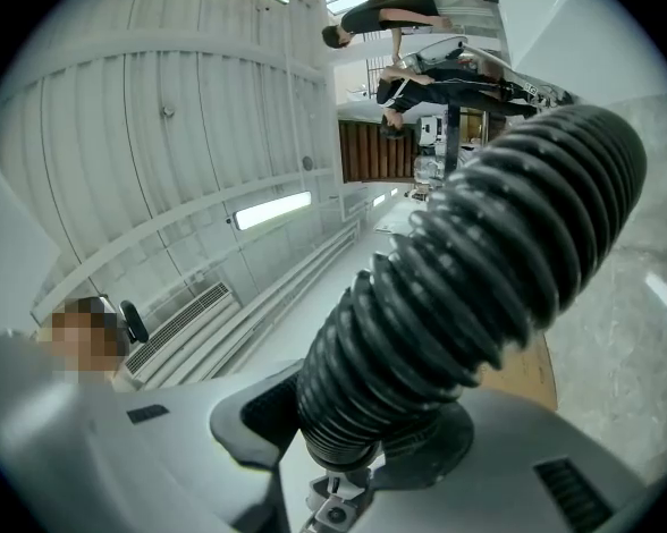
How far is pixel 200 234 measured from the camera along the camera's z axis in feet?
4.83

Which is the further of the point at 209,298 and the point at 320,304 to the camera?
the point at 320,304

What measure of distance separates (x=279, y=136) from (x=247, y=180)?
826 millimetres

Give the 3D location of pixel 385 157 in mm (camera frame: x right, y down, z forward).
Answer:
(1158, -2535, 3504)

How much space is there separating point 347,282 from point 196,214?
222.4 cm

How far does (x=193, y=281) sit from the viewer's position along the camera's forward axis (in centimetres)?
146.9

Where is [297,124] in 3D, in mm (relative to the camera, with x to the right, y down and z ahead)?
(-557, -2171, 2193)

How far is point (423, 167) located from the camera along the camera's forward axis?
294.4cm

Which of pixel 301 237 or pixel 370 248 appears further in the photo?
pixel 370 248

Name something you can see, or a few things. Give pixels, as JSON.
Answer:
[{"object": "ribbed hose", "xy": [486, 278]}]

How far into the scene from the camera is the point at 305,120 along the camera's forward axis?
2295 millimetres

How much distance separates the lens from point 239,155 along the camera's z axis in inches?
64.20

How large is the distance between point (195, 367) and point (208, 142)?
2245mm

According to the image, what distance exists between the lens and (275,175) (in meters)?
2.13

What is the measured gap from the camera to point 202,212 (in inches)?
56.87

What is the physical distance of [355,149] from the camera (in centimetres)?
315.8

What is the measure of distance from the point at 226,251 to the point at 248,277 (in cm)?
53.6

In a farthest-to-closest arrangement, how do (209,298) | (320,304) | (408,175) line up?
(408,175) > (320,304) > (209,298)
